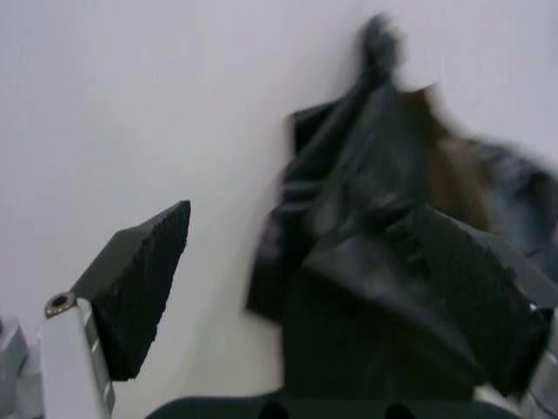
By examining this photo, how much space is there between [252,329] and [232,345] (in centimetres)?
4.4

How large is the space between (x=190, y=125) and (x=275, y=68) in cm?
13.7

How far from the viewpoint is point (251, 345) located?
548mm

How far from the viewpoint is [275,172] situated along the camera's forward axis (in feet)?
1.486

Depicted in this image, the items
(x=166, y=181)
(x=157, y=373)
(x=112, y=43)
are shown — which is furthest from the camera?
(x=157, y=373)

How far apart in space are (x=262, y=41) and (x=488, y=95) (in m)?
0.461

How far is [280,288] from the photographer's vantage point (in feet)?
1.551

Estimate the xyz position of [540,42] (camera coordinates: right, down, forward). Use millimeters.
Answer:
(512, -253, 545)

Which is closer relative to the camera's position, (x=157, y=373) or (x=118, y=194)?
(x=118, y=194)

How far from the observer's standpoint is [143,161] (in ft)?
1.263

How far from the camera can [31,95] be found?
1.060ft

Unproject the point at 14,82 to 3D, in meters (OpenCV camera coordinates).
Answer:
(-0.304, -0.113, 0.315)

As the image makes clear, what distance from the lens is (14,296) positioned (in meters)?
0.384

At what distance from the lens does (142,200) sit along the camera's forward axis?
0.400 metres

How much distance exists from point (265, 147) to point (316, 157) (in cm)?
8.0

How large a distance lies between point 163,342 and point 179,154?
251 millimetres

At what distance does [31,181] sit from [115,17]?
0.188m

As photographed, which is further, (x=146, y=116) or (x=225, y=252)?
(x=225, y=252)

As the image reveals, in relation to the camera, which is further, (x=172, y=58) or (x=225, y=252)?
(x=225, y=252)

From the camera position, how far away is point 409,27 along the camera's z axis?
448 millimetres

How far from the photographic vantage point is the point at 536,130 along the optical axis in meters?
0.618

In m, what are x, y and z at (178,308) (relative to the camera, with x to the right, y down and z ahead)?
(-0.170, 0.120, 0.472)

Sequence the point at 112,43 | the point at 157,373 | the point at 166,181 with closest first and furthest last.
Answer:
1. the point at 112,43
2. the point at 166,181
3. the point at 157,373
